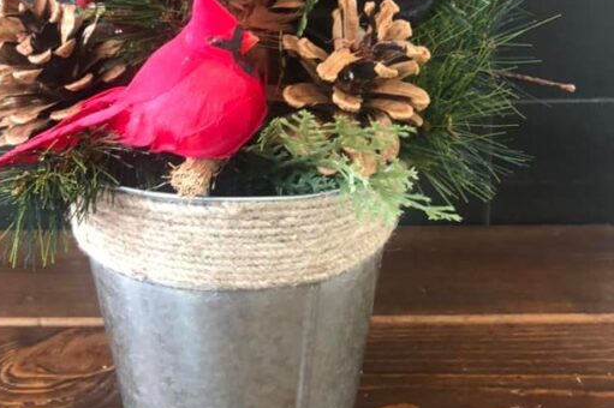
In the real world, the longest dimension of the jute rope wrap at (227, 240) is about 5 inches.
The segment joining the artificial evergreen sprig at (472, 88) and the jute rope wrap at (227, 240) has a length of 6 inches.
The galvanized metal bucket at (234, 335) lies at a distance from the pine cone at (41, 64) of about 6 inches.
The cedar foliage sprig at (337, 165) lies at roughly 21 inches from the camera.
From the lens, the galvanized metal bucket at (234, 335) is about 23 inches away.
